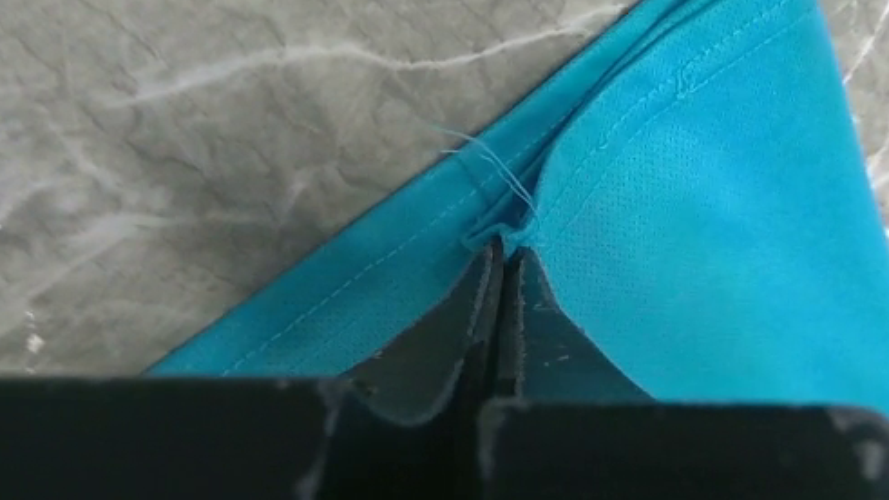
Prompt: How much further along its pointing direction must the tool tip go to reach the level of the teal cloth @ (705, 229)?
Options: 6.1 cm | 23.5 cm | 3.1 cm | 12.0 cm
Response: 3.1 cm

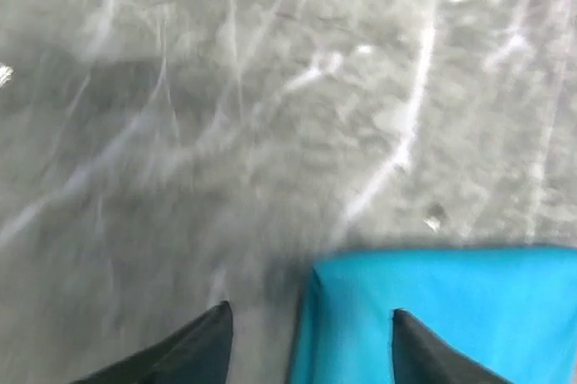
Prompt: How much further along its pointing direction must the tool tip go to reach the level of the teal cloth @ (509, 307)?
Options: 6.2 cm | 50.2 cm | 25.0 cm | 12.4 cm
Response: 6.2 cm

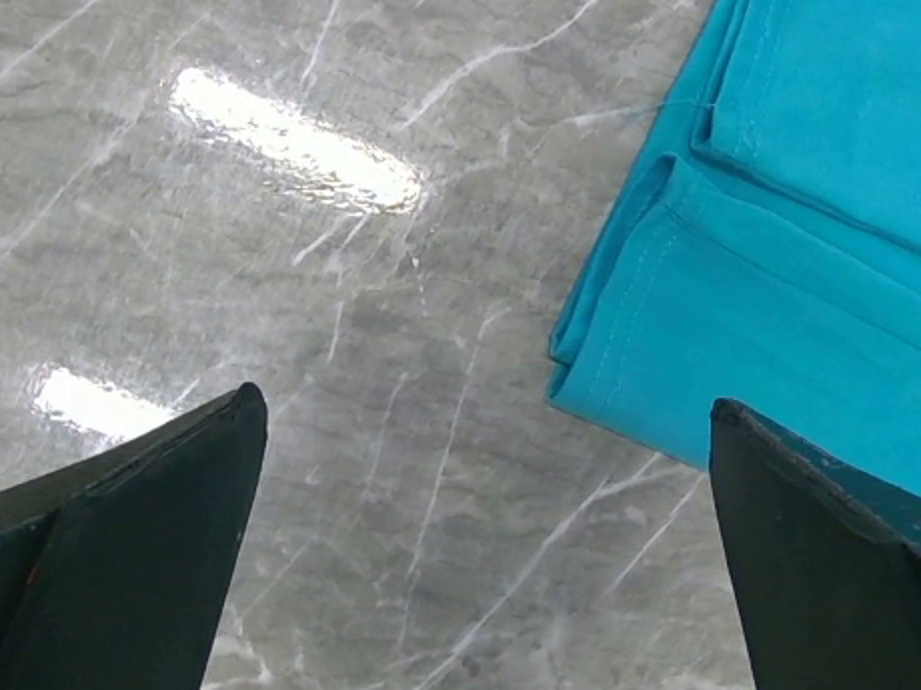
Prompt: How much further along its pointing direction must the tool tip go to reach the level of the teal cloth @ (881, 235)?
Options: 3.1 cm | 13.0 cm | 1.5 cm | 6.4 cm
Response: 13.0 cm

